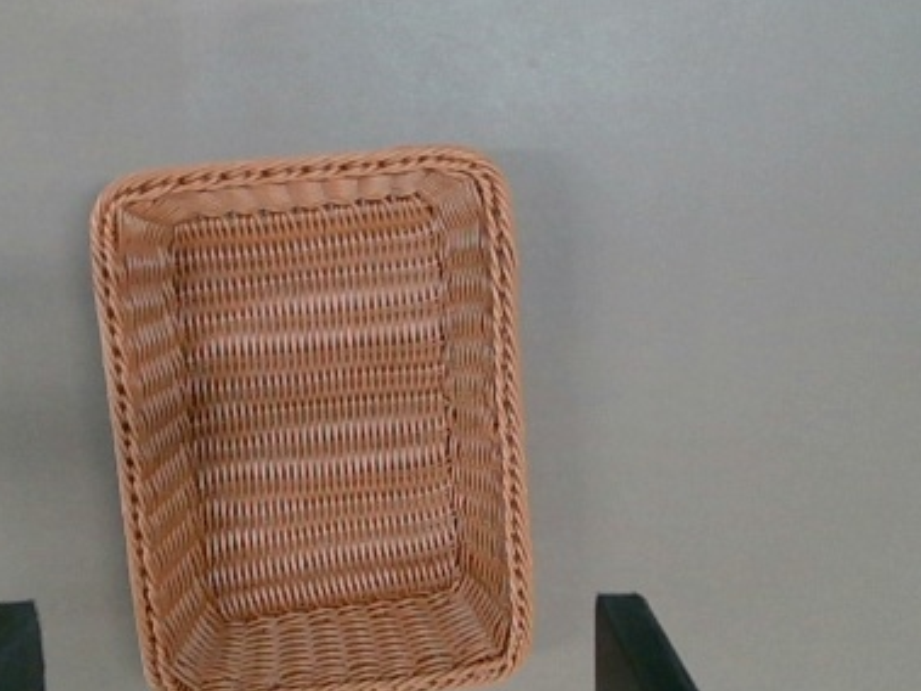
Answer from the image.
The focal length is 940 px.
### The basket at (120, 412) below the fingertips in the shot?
no

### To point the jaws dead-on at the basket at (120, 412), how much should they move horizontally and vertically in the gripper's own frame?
13.8 centimeters to the left / 6.6 centimeters down

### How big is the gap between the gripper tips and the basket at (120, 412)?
40.6 centimeters

